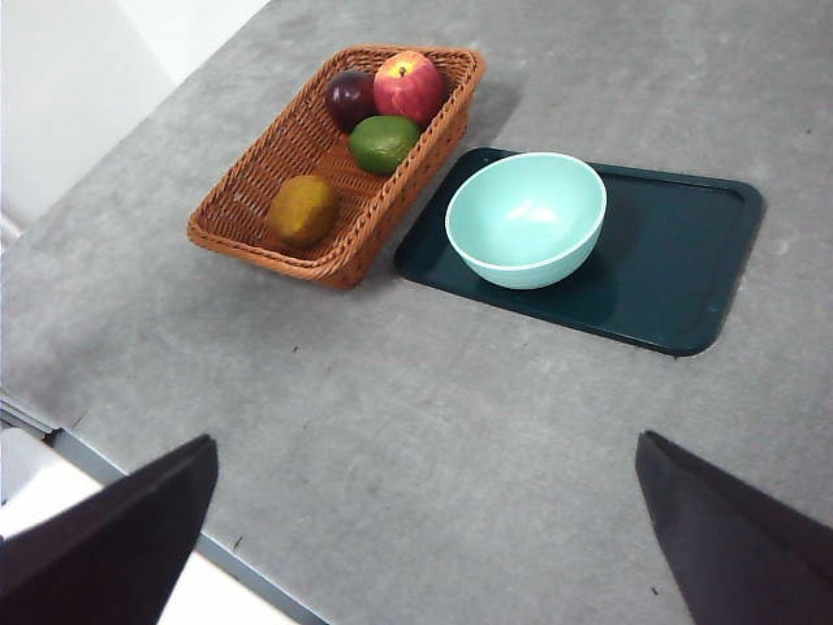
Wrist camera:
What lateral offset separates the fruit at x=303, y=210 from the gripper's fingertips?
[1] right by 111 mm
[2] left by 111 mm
[2] left by 111 mm

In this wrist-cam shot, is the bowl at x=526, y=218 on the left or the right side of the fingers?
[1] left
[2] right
[2] right

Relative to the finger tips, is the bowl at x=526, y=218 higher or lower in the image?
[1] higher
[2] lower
[1] higher

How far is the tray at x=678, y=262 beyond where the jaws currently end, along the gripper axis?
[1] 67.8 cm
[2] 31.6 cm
[2] 31.6 cm

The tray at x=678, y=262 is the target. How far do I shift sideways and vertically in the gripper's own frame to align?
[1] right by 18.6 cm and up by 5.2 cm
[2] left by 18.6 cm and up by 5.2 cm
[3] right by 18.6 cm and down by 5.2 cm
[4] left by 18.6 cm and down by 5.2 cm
[3] right by 18.6 cm and down by 5.2 cm

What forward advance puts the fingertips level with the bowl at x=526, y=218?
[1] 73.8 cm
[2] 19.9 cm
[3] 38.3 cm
[3] 38.3 cm

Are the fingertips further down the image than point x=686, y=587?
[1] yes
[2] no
[2] no

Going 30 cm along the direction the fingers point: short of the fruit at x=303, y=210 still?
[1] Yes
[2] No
[1] Yes

